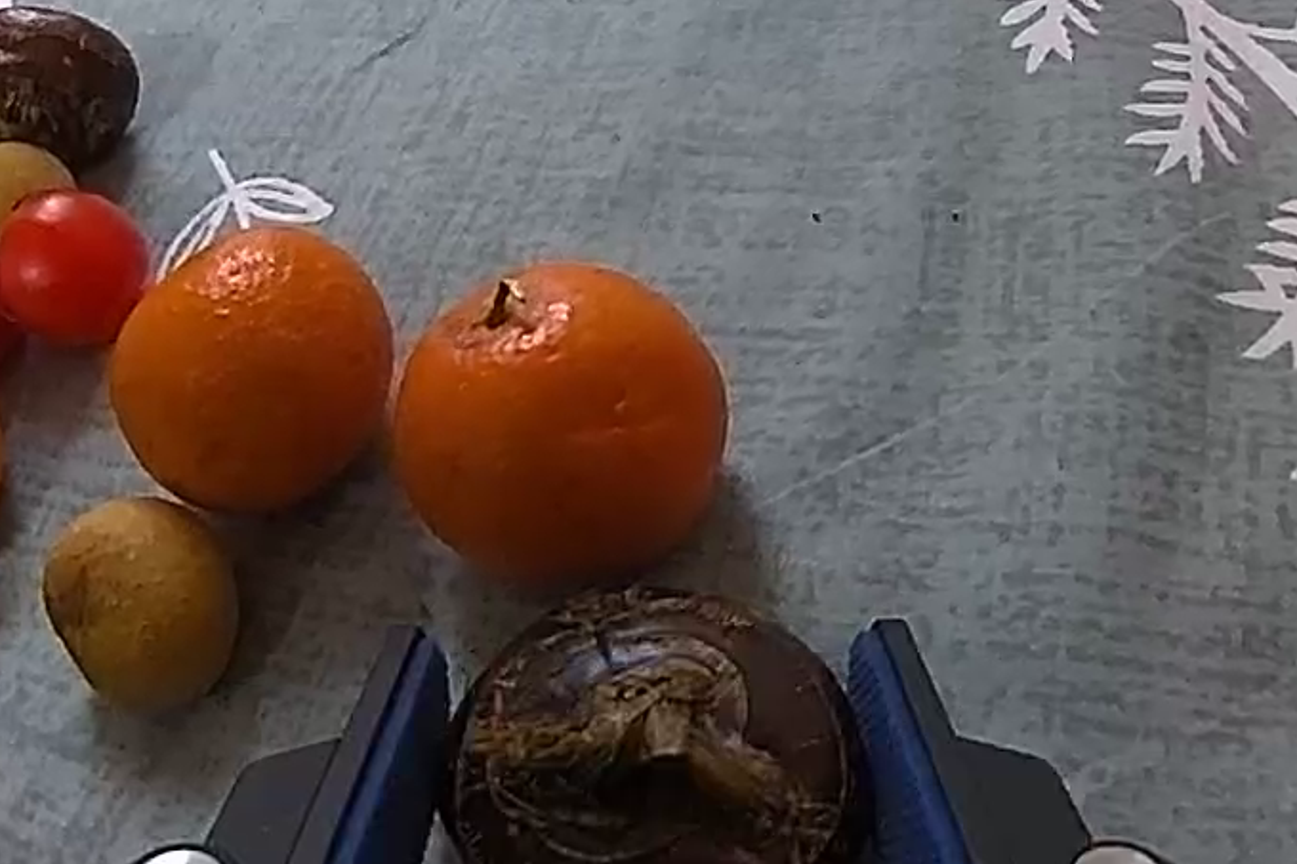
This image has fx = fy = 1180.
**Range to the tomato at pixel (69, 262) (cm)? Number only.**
17.5

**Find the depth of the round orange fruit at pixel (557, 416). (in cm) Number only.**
12.6

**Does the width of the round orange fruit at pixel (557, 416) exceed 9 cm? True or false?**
False

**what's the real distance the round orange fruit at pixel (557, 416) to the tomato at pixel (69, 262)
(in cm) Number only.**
10.0

